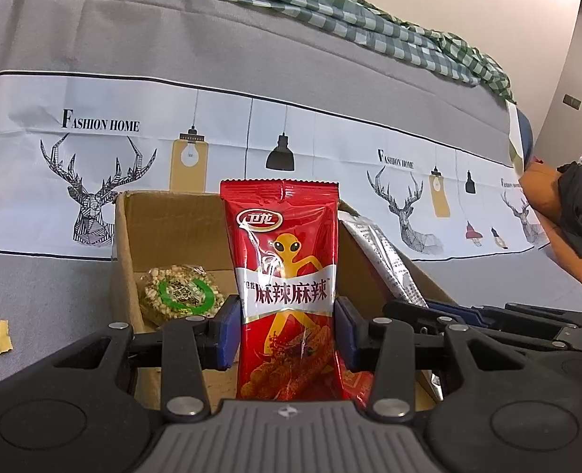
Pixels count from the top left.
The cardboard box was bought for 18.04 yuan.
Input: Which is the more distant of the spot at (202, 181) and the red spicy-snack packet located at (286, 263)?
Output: the spot at (202, 181)
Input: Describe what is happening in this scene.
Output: A black gripper is holding a shiny red packet with white Chinese characters above an open cardboard box. Other packages are inside the box, including a round one with a green pattern and a pale one leaning on the right side. Patterned fabric lies behind the box.
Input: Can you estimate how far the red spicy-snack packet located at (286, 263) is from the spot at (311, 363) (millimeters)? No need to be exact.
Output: approximately 47 millimetres
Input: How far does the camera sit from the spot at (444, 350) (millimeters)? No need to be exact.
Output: approximately 88 millimetres
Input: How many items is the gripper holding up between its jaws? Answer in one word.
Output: One
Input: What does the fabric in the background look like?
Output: It is grey and white fabric printed with deer heads, lamp-like shapes and the words "Fashion Home".
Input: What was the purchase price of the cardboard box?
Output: The cardboard box cost 18.04 yuan.
